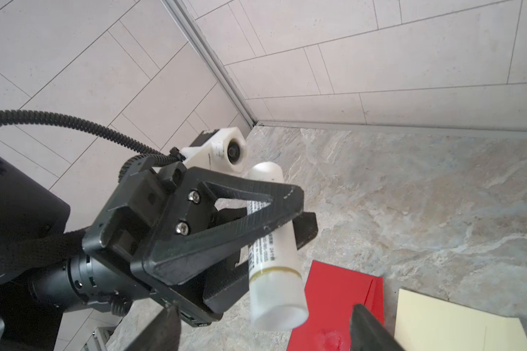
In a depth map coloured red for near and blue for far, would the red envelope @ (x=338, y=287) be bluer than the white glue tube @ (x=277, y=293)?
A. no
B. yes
B.
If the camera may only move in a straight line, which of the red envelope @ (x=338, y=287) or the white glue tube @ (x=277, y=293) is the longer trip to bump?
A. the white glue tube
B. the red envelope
B.
